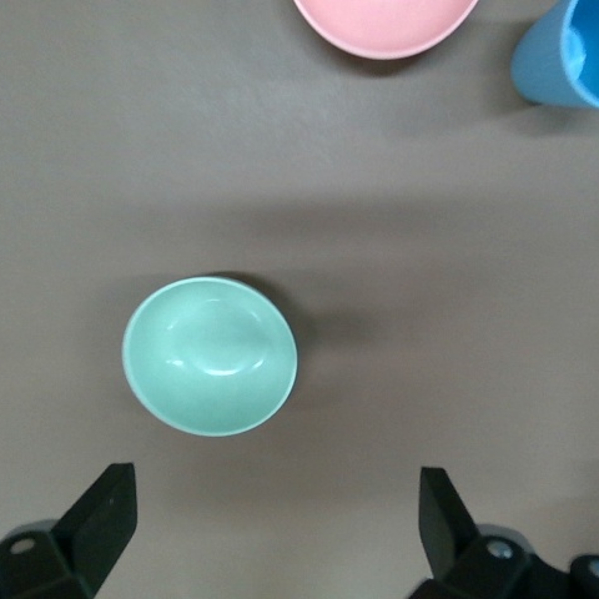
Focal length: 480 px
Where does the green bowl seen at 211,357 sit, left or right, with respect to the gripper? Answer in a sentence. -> Measured against the claw, the green bowl seen at 211,357 lies left.
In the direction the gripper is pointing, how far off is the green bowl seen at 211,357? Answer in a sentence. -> Projected onto the approach axis, the distance from the fingertips to the green bowl seen at 211,357 comes to 26.5 centimetres.
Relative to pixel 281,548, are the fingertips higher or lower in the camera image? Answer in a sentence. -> In the camera image, the fingertips appear higher than pixel 281,548.
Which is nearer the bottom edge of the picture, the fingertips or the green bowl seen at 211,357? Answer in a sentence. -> The fingertips are closer to the bottom edge than the green bowl seen at 211,357.
